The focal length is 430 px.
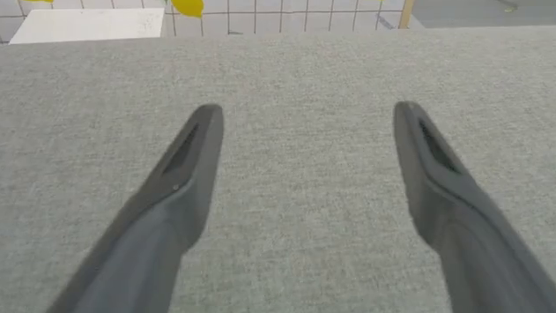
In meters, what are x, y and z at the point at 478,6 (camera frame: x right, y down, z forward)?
(0.523, -0.389, 1.056)

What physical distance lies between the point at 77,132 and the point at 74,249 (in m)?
0.06

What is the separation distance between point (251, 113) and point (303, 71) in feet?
0.16

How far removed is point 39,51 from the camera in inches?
9.63

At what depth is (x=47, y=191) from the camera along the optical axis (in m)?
0.16

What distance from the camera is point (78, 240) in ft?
0.49

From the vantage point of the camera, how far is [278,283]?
142 mm

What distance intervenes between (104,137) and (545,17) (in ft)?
4.18

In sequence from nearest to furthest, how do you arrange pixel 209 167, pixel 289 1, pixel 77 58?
1. pixel 209 167
2. pixel 77 58
3. pixel 289 1

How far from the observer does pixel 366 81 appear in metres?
0.23

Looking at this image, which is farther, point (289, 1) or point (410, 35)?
point (289, 1)

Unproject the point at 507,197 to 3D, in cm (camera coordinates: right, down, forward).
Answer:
(9.1, 1.6, 17.1)

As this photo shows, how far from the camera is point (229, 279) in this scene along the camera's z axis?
0.465 feet

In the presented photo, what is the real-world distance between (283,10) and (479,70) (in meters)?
0.58

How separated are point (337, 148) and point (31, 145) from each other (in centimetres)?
12.9

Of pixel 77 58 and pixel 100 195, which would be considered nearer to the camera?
pixel 100 195

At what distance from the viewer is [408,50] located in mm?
261

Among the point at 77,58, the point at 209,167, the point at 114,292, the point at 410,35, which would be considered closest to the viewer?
the point at 114,292

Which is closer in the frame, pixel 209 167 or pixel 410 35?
pixel 209 167

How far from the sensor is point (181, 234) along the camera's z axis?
0.08 metres

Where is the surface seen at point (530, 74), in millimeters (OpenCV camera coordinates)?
(151, -48, 245)

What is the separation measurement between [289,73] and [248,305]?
0.13 metres

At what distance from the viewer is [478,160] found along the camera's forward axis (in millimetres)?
186
